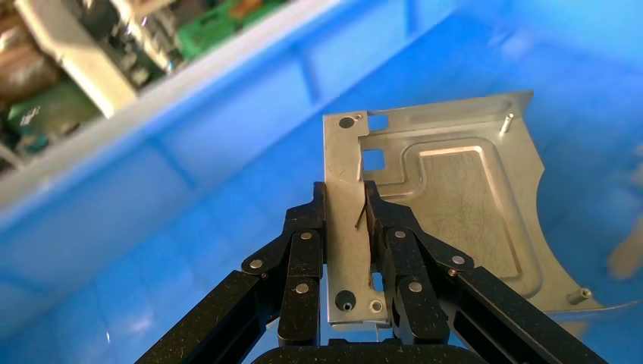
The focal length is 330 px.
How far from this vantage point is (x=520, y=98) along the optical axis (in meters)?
0.191

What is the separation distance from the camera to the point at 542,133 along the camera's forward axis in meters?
0.258

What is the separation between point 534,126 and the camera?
0.861ft

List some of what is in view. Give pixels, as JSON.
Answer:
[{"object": "blue tray", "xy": [228, 151]}]
